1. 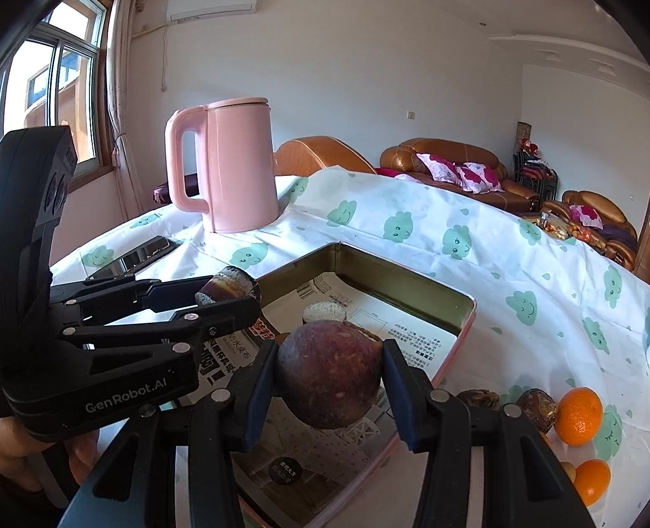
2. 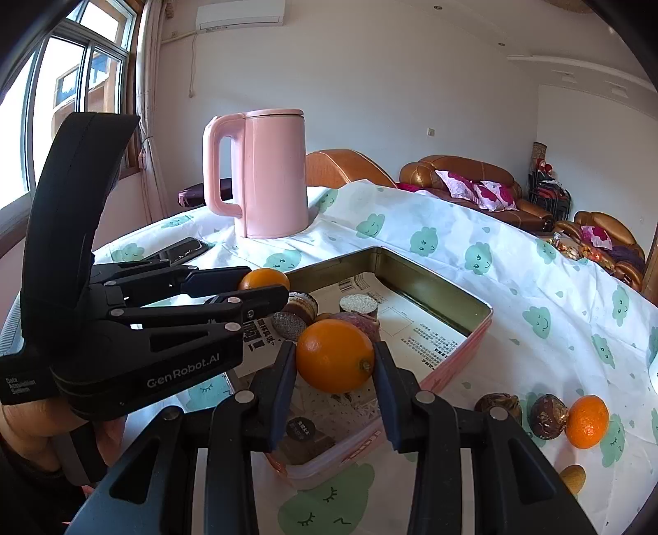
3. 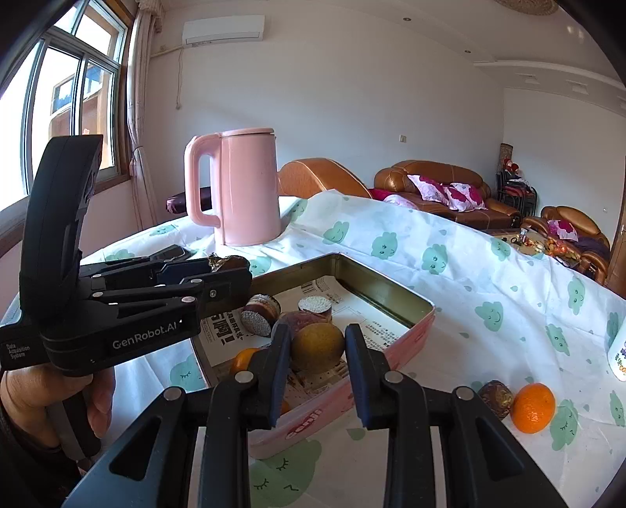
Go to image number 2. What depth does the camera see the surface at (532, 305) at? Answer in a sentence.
That's 25.7 centimetres.
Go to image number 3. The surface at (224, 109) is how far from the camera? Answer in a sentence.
The depth is 178.0 centimetres.
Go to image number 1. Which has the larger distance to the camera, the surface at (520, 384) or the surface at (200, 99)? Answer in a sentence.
It would be the surface at (200, 99).
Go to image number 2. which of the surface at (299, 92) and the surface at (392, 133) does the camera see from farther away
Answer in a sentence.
It would be the surface at (392, 133).
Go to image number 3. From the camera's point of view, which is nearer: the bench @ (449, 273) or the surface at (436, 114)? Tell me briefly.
The bench @ (449, 273), it seems.
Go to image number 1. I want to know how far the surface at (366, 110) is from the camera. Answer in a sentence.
I'd estimate 225.8 centimetres.
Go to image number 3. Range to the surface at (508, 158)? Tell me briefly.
282.3 centimetres from the camera.
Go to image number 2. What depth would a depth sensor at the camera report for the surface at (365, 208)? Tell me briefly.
About 43.3 centimetres from the camera.
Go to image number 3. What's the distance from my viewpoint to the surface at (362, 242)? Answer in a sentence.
The camera is 41.9 centimetres from the surface at (362, 242).
